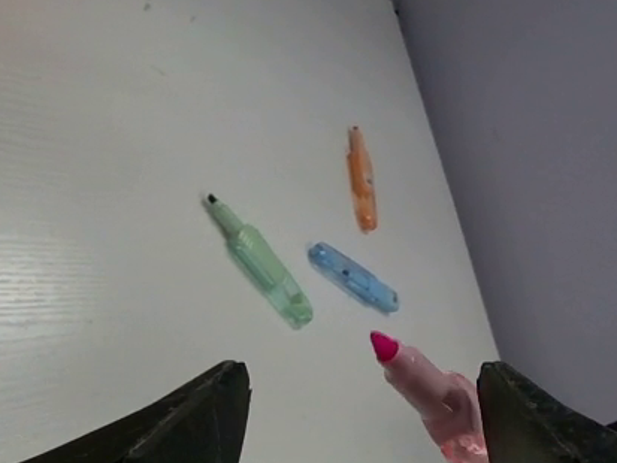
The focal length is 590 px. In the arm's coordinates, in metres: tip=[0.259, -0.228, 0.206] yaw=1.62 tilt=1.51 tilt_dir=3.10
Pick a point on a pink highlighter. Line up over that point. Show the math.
Pink highlighter: pixel (442, 396)
Going straight down, the gripper lands at: (362, 371)
Offset right in the picture ~ 0.019 m
Offset up in the picture ~ -0.003 m
Picture right, in the arm's axes = (cos(yaw), sin(yaw)) = (cos(1.62), sin(1.62)) = (-0.049, 0.999)
Picture up, in the arm's axes = (-sin(yaw), cos(yaw)) = (-0.999, -0.049)
Move = offset right * picture right + offset up * picture up = 0.019 * (-0.049, 0.999) + (-0.003) * (-0.999, -0.049) = (0.002, 0.019) m
New position = tip + move = (0.259, -0.228) + (0.002, 0.019) = (0.261, -0.209) m
Distance to move = sqrt(0.002**2 + 0.019**2) = 0.019 m
Lined up before the move (within 0.02 m)? 0.019 < 0.02, so yes
